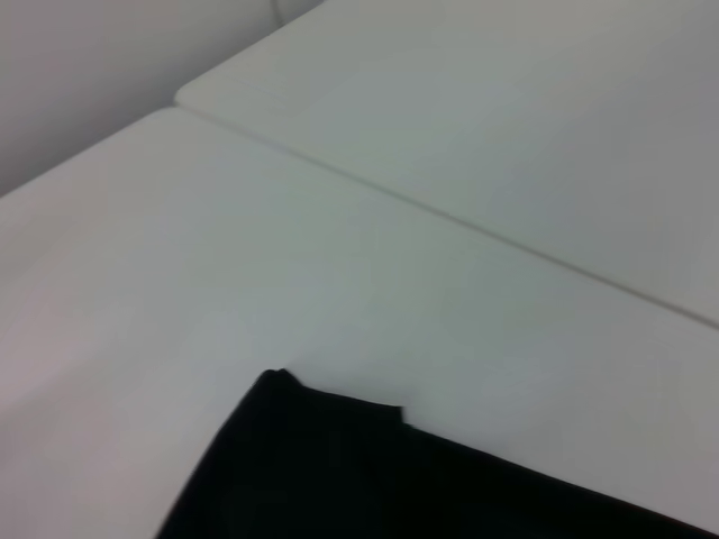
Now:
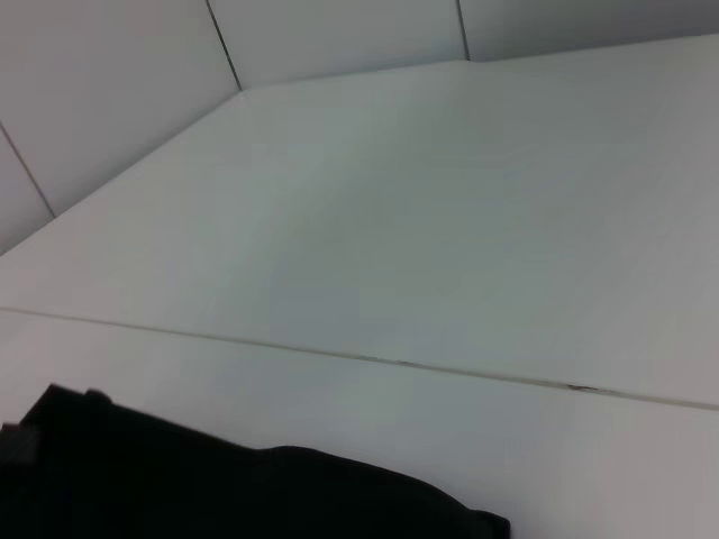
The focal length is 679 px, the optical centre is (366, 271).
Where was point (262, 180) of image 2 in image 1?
[531, 22]
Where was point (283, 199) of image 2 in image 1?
[561, 54]
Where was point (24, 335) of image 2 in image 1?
[254, 163]
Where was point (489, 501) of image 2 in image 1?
out of view
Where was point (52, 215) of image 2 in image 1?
[279, 23]
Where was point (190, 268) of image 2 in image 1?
[441, 125]
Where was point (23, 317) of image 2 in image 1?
[253, 140]
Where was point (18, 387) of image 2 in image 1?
[250, 227]
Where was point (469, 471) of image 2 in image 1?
out of view
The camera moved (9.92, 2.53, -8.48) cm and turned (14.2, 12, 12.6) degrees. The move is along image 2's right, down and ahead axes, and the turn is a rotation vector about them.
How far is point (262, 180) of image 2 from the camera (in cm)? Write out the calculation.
Same point in image 1: (531, 22)
Lens distortion: small
Corrected for the turn = (531, 22) rotated by (-14.2, -12, -12.6) degrees = (345, 191)
Disparity in x = 345 − 262 = 83 px
Pixels from centre = 345 − 366 = -21 px
Depth = (focal length × move right − pixels from centre × move ahead) / disparity = (679 × 9.92 − (-21) × (-8.48)) / 83 = (6735.68 − 178.08) / 83 = 6557.6 / 83 = 79.0 cm
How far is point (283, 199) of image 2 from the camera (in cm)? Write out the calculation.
Same point in image 1: (561, 54)
Lens distortion: small
Corrected for the turn = (561, 54) rotated by (-14.2, -12, -12.6) degrees = (379, 213)
Disparity in x = 379 − 283 = 96 px
Pixels from centre = 379 − 366 = 13 px
Depth = (focal length × move right − pixels from centre × move ahead) / disparity = (679 × 9.92 − 13 × (-8.48)) / 96 = (6735.68 − (-110.24)) / 96 = 6845.92 / 96 = 71.3 cm
